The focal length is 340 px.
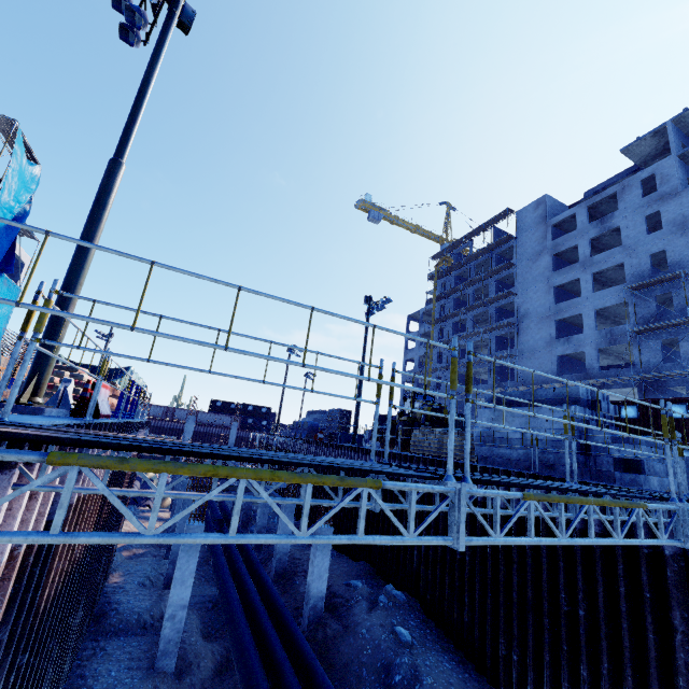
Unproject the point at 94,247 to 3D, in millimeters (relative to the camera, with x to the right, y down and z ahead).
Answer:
(-1699, -661, 2338)

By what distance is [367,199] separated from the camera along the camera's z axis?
7031 cm

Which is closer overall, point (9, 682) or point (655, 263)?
point (9, 682)

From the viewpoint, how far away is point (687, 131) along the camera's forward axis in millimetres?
32594

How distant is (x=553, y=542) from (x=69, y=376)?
38.6 ft

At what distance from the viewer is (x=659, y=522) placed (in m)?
4.54

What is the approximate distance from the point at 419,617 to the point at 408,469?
13439 millimetres

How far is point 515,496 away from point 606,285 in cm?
4464

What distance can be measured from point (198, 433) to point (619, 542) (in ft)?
217

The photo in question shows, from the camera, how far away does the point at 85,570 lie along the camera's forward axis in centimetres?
833

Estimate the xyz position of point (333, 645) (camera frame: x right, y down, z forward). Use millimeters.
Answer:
(-400, 10645, 12188)

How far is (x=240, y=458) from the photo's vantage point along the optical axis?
2553mm

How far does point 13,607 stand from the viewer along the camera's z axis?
3865 mm

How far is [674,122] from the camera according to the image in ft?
105

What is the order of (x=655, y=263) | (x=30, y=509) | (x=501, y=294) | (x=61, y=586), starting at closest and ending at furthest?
(x=30, y=509) → (x=61, y=586) → (x=655, y=263) → (x=501, y=294)

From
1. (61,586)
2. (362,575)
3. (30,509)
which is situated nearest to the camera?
(30,509)

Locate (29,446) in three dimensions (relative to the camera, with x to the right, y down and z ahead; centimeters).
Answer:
(-309, 100, 338)

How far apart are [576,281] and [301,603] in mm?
40057

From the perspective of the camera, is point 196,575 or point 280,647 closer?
point 280,647

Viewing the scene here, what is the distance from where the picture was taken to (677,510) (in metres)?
4.73

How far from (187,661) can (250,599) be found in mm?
2534

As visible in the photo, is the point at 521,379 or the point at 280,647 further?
the point at 521,379

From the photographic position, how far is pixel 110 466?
2.13 metres
